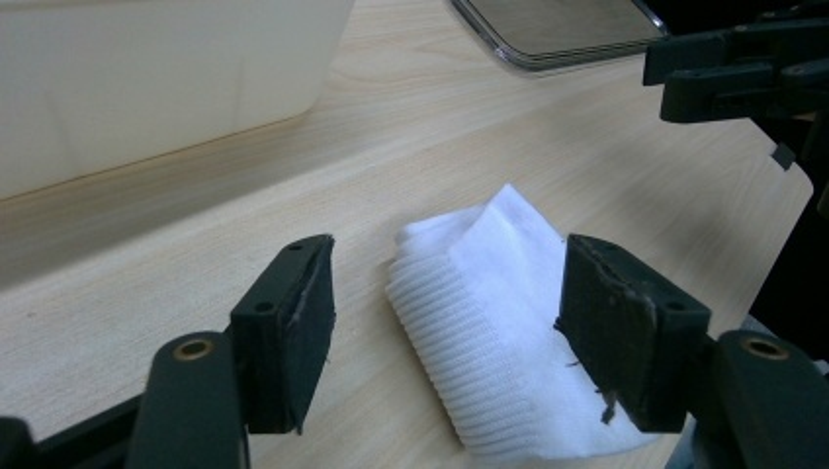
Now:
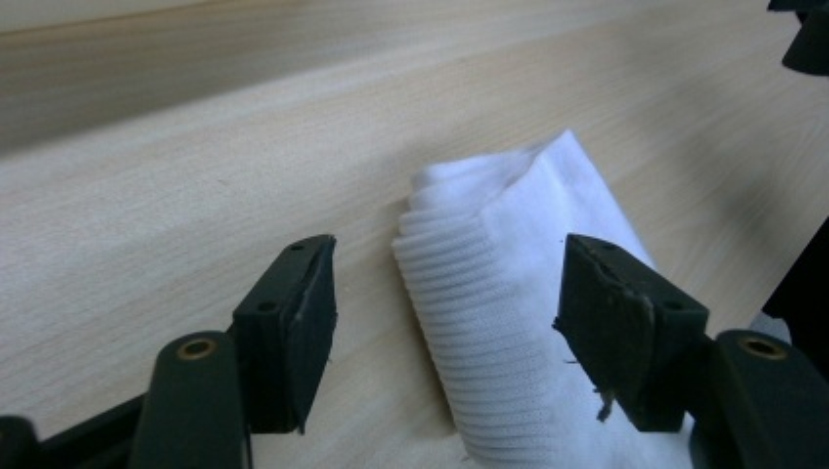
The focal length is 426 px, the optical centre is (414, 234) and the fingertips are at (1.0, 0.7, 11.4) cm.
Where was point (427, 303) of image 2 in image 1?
[417, 329]
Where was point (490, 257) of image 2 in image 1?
[461, 283]
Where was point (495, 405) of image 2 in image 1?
[484, 403]
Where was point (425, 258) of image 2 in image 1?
[410, 292]
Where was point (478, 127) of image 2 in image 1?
[447, 197]
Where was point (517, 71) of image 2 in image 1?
[472, 152]
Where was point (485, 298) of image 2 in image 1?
[462, 315]
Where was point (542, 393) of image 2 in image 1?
[524, 387]
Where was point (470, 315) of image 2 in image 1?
[452, 331]
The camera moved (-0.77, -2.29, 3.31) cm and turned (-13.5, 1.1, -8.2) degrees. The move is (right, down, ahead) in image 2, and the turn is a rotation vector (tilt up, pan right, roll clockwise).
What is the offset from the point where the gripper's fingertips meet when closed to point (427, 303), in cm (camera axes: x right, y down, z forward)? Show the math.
Same point in image 1: (417, 329)
Lens distortion: small
Without the rotation = (417, 329) rotated by (13.5, -1.1, 8.2) degrees = (403, 226)
Disparity in y = 226 − 303 = -77 px
Pixels from centre = 226 − 234 = -8 px
Depth = (focal length × move down − pixels from centre × move ahead) / disparity = (426 × (-2.29) − (-8) × 3.31) / (-77) = (-975.54 − (-26.48)) / (-77) = -949.06 / (-77) = 12.3 cm
Right of the camera = (x − centre x) × depth / focal length = (427 − 414) × 12.3 / 426 = 0.4 cm
Down from the camera = (y − centre y) × depth / focal length = (303 − 234) × 12.3 / 426 = 2.0 cm
From the fingertips = (right, down, depth) − fingertips = (0.4, 2.0, 12.3) − (1.0, 0.7, 11.4) = (-0.6, 1.3, 0.9) cm
Between the fingers? maybe
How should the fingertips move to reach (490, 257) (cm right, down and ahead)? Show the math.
Same point in image 1: (461, 283)
Lens distortion: small
Without the rotation = (461, 283) rotated by (13.5, -1.1, 8.2) degrees = (452, 188)
Disparity in y = 188 − 257 = -69 px
Pixels from centre = 188 − 234 = -46 px
Depth = (focal length × move down − pixels from centre × move ahead) / disparity = (426 × (-2.29) − (-46) × 3.31) / (-69) = (-975.54 − (-152.26)) / (-69) = -823.28 / (-69) = 11.9 cm
Right of the camera = (x − centre x) × depth / focal length = (490 − 414) × 11.9 / 426 = 2.1 cm
Down from the camera = (y − centre y) × depth / focal length = (257 − 234) × 11.9 / 426 = 0.6 cm
From the fingertips = (right, down, depth) − fingertips = (2.1, 0.6, 11.9) − (1.0, 0.7, 11.4) = (1.1, -0.1, 0.5) cm
Between the fingers? maybe
